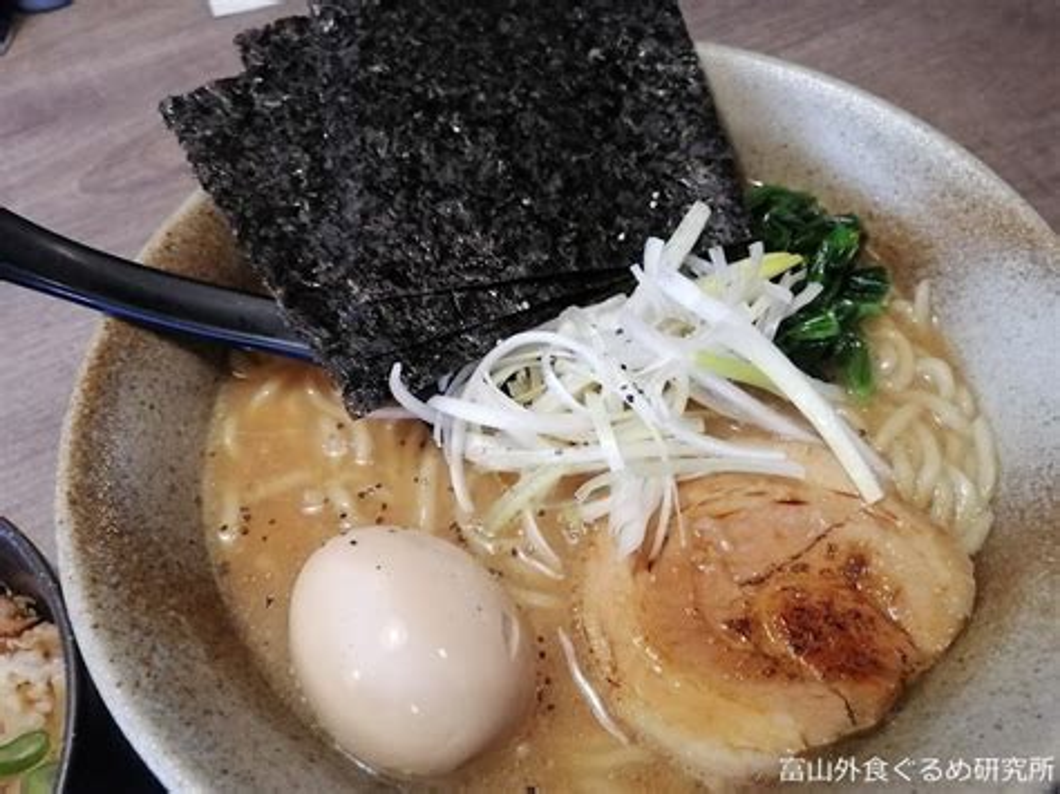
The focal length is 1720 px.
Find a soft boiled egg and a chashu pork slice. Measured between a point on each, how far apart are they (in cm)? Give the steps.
Soft boiled egg: pixel (408, 649), depth ≈ 34.5 cm
Chashu pork slice: pixel (772, 616), depth ≈ 36.0 cm
Gap across the image ≈ 7.5 cm
Depth gap = 36.0 - 34.5 = 1.5 cm
Total distance = √(gap across the image² + depth gap²) = √(7.5² + 1.5²) = 7.6 cm
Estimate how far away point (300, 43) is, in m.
0.414
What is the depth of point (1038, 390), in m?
0.395
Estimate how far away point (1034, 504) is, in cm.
38.4
